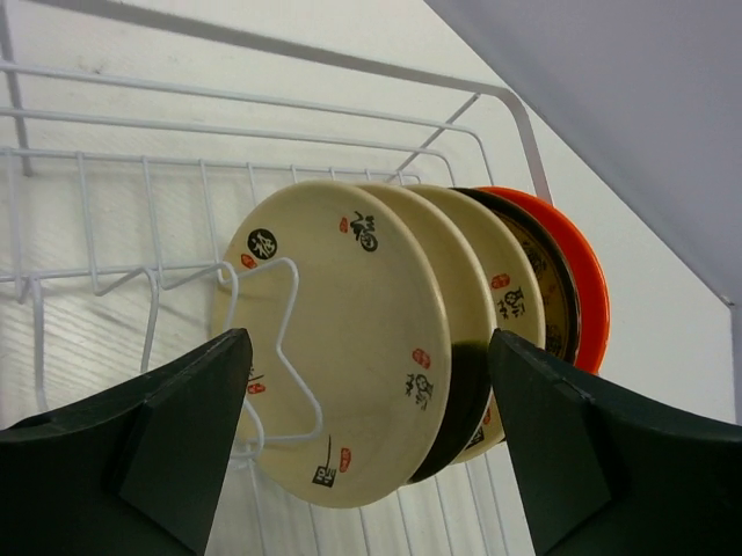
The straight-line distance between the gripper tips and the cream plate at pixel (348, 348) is 2.0in.
